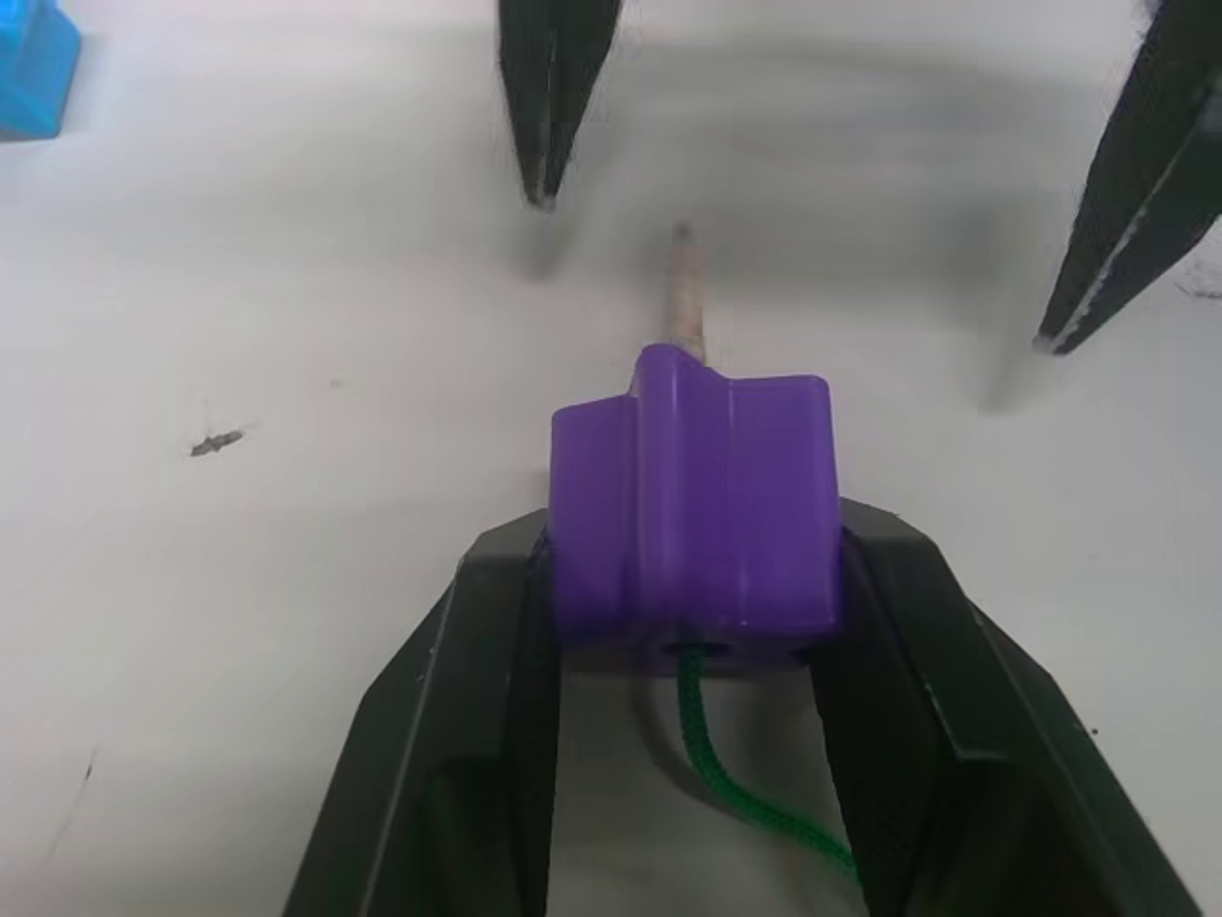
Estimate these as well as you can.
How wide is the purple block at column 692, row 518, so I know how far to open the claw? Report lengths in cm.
Looks like 3.1 centimeters.
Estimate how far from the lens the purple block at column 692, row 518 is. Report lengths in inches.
2.9 inches or so.
